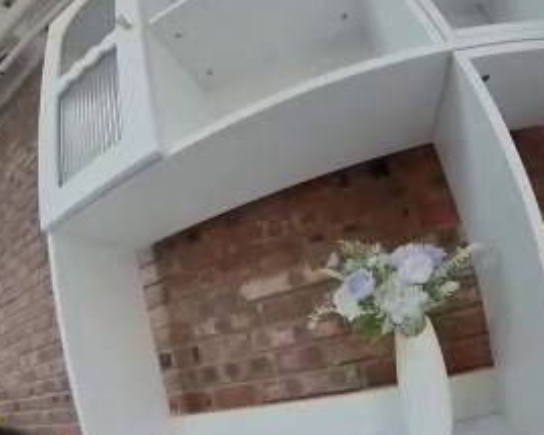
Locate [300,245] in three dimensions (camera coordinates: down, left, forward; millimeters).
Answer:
(60, -62, 680)

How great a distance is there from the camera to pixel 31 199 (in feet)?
3.60

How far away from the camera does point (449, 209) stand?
0.60 meters

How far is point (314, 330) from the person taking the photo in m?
0.62

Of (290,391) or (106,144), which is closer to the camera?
(106,144)

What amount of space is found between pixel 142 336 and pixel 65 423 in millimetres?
628

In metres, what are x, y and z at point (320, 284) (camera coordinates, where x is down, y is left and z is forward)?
(0.137, -0.105, 0.641)

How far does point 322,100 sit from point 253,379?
1.859 feet

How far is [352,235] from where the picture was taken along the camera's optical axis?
2.134 ft

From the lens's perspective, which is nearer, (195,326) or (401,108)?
(401,108)

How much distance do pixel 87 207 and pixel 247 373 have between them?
48.6 cm

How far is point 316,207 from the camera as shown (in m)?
0.69

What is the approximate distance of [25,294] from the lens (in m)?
0.99

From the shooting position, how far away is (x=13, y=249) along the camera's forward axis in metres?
1.08

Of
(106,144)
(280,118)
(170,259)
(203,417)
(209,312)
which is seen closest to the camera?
(280,118)

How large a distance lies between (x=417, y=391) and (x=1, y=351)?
160.1 cm

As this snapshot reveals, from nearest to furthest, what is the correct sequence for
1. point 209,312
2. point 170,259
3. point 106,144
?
1. point 106,144
2. point 209,312
3. point 170,259

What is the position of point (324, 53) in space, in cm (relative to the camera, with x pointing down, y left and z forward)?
(-37.6, -11.8, 71.3)

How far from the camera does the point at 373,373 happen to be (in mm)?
553

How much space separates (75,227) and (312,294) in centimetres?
50.2

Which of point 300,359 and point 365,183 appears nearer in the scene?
point 300,359

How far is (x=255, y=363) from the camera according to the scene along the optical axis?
633 millimetres

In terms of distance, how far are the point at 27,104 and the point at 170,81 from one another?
1.28 meters
